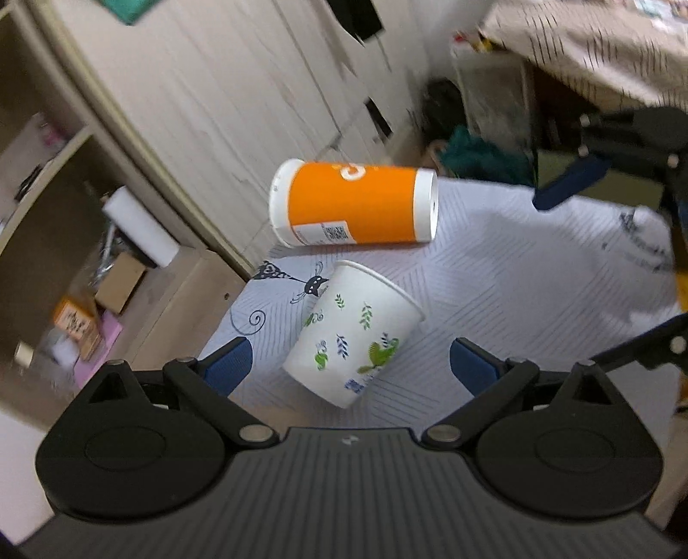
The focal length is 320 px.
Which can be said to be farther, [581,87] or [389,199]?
[581,87]

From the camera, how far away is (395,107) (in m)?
0.948

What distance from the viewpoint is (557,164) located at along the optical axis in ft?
2.218

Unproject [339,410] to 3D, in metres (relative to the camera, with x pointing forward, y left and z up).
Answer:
(0.213, 0.006, -0.103)

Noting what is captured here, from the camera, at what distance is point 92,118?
335 millimetres

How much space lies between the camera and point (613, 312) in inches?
6.87

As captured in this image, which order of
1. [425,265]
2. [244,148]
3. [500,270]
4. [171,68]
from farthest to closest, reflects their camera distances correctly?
[244,148], [171,68], [425,265], [500,270]

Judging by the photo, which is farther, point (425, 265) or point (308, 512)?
point (425, 265)

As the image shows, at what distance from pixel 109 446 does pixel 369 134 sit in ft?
2.974

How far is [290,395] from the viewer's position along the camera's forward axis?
0.764 feet

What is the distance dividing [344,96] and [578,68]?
55.1cm

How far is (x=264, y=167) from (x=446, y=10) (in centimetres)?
103.3

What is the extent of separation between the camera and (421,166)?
3.670ft

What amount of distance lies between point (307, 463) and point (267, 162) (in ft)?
1.974

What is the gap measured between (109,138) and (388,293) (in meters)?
0.490

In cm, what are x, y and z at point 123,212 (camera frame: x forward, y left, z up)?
(47.4, 40.9, 9.8)

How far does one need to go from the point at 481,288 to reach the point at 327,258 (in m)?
0.147

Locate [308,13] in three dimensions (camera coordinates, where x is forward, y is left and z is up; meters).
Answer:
(0.552, 0.088, 0.566)

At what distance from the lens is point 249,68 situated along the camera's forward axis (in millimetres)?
487

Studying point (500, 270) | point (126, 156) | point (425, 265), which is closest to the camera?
point (500, 270)

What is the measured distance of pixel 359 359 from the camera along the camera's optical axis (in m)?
0.185

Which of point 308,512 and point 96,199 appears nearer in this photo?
point 308,512

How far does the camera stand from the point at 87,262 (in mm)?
578
